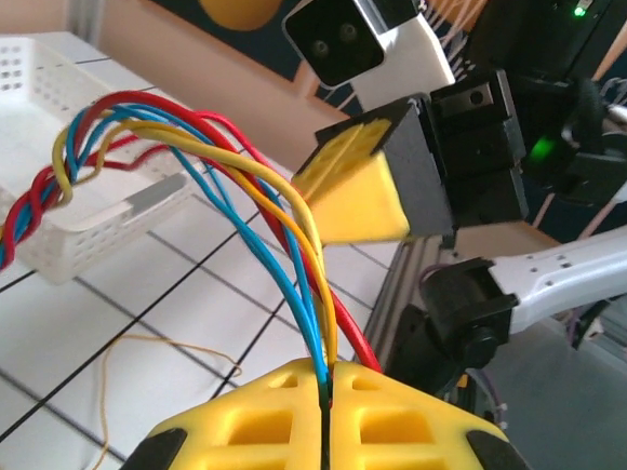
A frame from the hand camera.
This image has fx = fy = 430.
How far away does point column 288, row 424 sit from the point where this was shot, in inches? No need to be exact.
about 3 inches
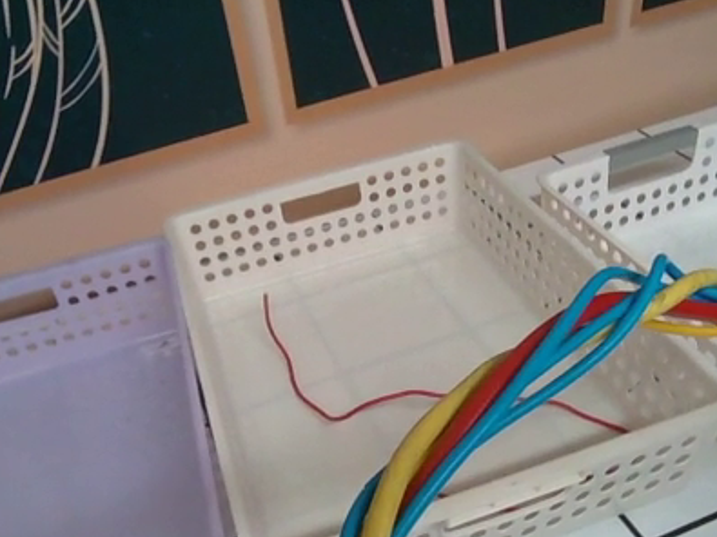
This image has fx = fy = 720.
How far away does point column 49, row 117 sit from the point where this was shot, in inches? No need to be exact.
about 22 inches
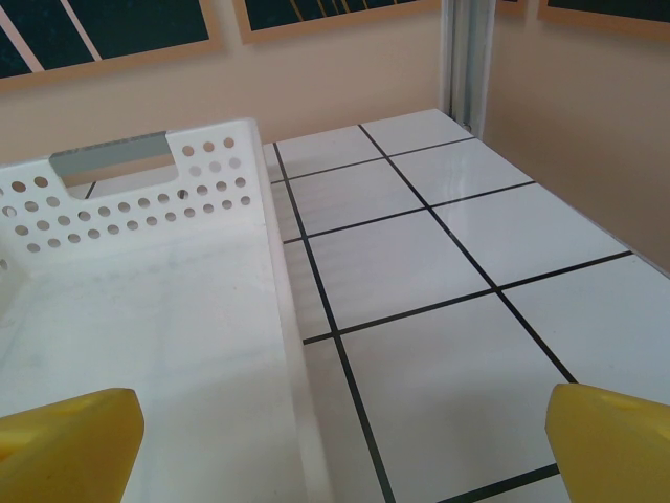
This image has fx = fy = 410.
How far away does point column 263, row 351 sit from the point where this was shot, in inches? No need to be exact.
about 9 inches
